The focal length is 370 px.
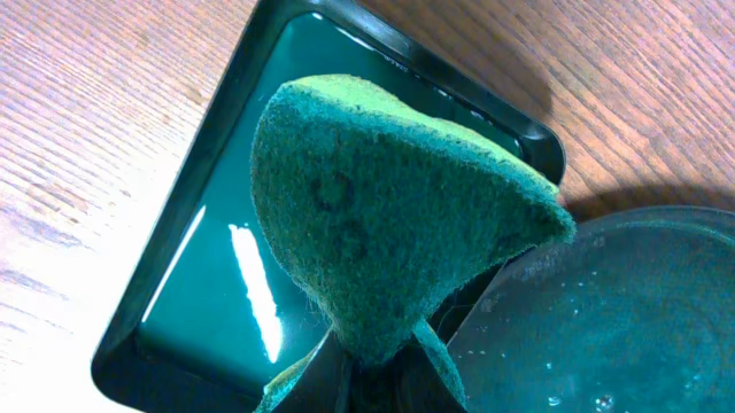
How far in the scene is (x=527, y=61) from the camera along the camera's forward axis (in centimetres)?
23.5

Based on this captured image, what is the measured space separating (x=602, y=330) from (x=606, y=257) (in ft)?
0.205

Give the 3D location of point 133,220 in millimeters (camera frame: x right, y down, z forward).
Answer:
(-152, 9, 238)

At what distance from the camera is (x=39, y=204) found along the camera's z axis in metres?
0.230

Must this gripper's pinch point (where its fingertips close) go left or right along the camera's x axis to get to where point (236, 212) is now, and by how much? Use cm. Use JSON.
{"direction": "left", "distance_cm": 8.6}

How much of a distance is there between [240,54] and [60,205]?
0.157 m

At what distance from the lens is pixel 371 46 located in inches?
8.69

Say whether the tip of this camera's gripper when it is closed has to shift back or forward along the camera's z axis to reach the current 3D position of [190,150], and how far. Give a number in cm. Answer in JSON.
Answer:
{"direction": "forward", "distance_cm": 9.5}

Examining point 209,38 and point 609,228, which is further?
point 609,228

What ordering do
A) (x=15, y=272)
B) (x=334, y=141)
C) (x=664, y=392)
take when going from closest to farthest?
1. (x=334, y=141)
2. (x=15, y=272)
3. (x=664, y=392)

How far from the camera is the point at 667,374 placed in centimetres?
30.5

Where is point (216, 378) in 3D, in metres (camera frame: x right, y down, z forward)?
(-0.112, 0.124, 0.269)

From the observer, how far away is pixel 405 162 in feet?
0.228

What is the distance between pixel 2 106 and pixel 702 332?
1.682ft

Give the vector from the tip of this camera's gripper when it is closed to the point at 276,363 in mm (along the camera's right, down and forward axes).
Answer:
(-68, 80, 176)

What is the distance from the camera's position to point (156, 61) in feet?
0.707

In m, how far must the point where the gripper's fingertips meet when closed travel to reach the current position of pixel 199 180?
0.167

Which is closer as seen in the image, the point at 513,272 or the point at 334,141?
the point at 334,141

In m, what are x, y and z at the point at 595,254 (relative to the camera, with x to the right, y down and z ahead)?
(0.163, 0.034, 0.269)

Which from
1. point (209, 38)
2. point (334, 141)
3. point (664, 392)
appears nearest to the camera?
point (334, 141)

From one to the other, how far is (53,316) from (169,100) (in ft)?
0.556

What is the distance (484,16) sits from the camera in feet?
0.740

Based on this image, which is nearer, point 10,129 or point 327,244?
point 327,244

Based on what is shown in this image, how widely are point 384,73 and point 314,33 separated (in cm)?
4.7

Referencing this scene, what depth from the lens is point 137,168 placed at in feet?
0.754

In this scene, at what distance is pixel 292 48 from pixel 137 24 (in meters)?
0.088

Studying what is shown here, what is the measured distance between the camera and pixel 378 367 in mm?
78
